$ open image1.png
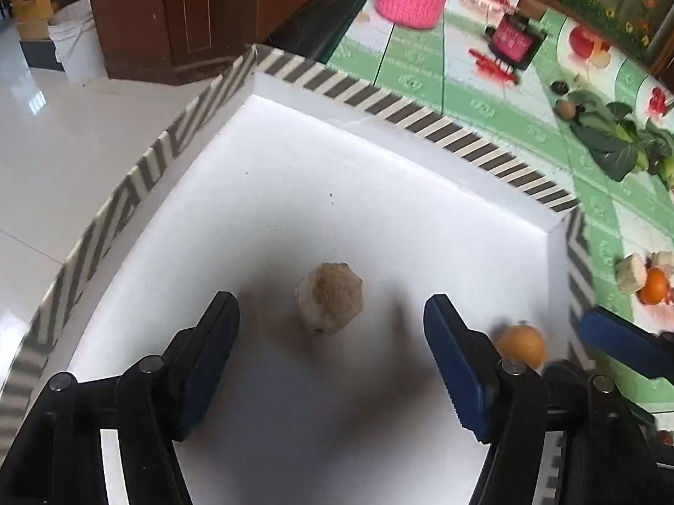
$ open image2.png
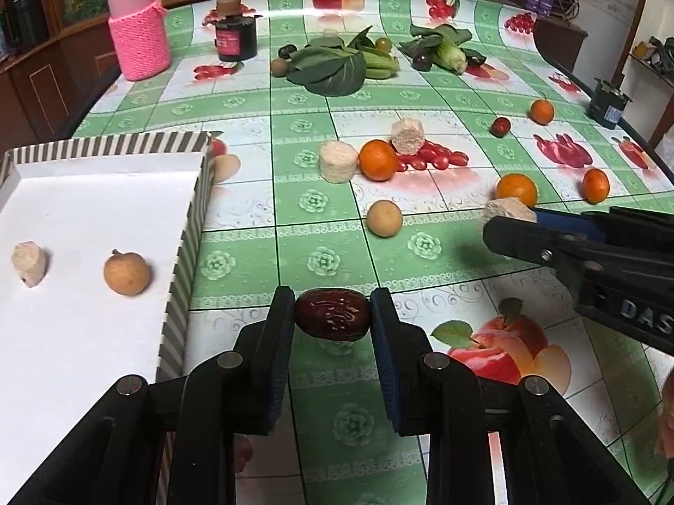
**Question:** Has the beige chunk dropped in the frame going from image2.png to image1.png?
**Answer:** Yes

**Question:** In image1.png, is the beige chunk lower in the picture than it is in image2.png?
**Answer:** Yes

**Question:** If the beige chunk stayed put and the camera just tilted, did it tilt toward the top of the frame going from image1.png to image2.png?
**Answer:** No

